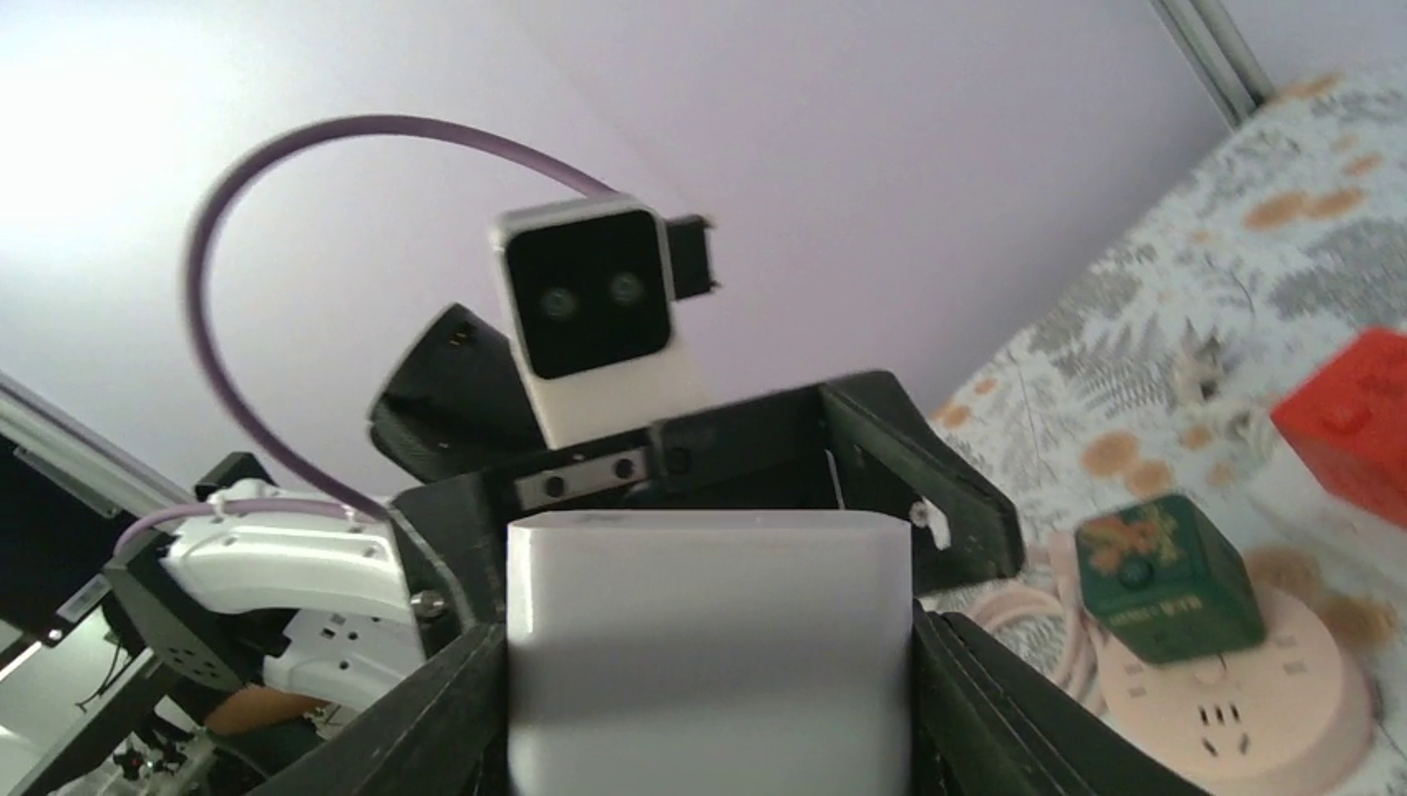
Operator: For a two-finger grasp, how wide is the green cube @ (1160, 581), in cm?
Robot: ~7.6 centimeters
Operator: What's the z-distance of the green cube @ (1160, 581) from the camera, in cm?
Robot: ~31.6 centimeters
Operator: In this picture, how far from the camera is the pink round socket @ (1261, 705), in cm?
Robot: ~30.9 centimeters
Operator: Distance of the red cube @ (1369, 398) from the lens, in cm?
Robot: ~29.8 centimeters
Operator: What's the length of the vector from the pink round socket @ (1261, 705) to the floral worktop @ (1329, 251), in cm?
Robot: ~34.0 centimeters
